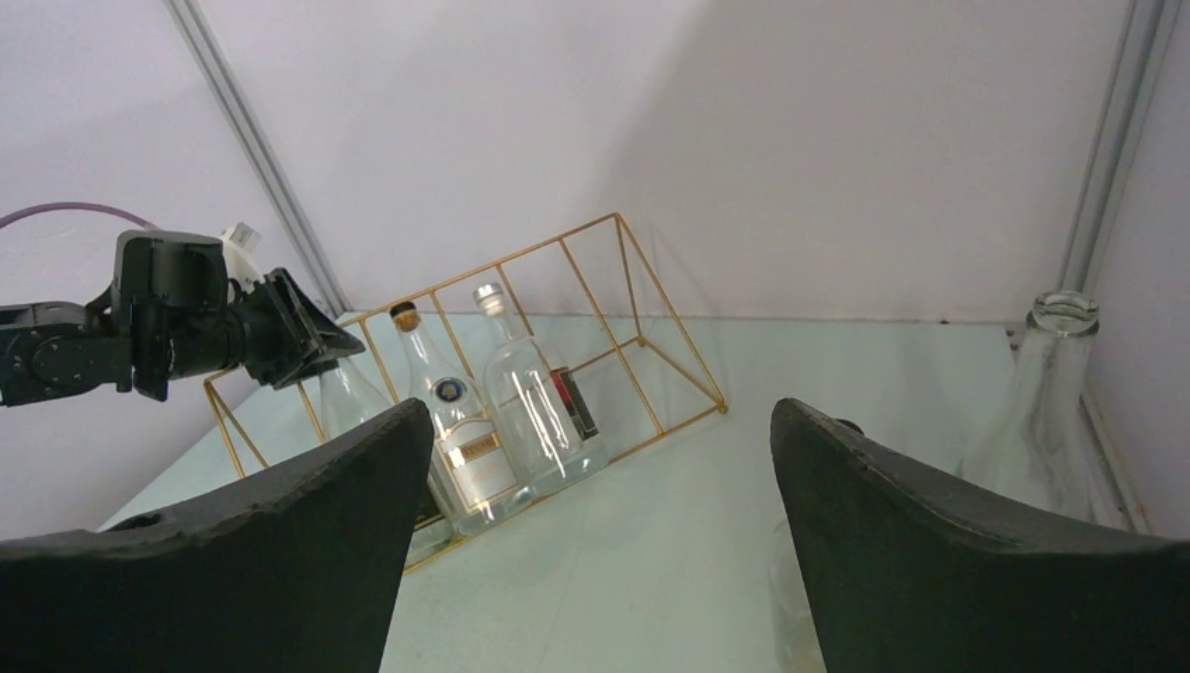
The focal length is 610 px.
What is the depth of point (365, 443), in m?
0.111
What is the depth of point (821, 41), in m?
0.678
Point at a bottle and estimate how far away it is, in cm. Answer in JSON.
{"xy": [477, 484], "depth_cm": 59.8}
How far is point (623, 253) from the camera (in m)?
0.878
